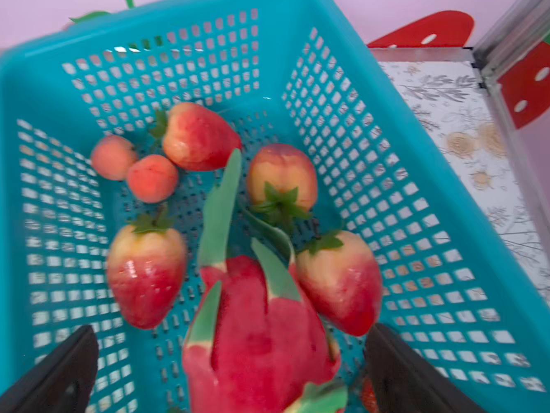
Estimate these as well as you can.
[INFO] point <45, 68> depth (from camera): 180 millimetres
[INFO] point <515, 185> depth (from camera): 309 millimetres
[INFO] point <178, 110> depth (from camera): 230 millimetres
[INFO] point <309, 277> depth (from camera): 215 millimetres
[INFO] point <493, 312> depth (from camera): 181 millimetres
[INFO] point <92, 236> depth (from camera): 207 millimetres
